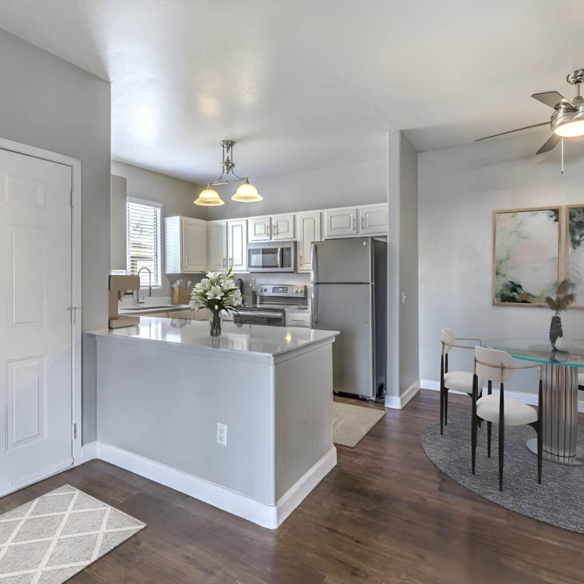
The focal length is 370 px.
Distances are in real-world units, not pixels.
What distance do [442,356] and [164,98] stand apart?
319 cm

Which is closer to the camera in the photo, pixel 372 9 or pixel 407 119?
pixel 372 9

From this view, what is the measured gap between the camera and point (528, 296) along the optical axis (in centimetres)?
388

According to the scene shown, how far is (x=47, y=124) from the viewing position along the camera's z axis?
245 centimetres

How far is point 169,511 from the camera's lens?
208 centimetres

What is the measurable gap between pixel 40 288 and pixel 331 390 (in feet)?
6.79

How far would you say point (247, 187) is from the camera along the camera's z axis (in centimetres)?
377

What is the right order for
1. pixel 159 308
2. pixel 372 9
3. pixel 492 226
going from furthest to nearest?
pixel 159 308
pixel 492 226
pixel 372 9

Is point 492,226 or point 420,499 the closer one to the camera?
point 420,499

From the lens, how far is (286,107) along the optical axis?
3.26m

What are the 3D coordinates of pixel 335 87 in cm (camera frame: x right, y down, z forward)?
(34, -161, 292)

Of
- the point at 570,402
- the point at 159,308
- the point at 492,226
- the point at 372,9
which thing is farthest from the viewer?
the point at 159,308

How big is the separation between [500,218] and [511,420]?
2475 mm

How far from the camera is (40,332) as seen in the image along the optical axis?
2.43 m

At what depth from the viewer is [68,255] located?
2.57 metres

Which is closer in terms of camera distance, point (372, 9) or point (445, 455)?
point (372, 9)

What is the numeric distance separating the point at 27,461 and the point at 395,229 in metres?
3.57

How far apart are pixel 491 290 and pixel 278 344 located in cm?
301

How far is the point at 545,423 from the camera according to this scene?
2.73 meters

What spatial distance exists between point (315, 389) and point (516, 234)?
118 inches

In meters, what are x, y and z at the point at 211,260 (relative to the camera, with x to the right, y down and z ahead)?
(-1.29, -0.50, 5.91)

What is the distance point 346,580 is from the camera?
1.60 m

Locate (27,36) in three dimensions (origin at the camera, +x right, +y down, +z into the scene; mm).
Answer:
(-1627, -1573, 2273)
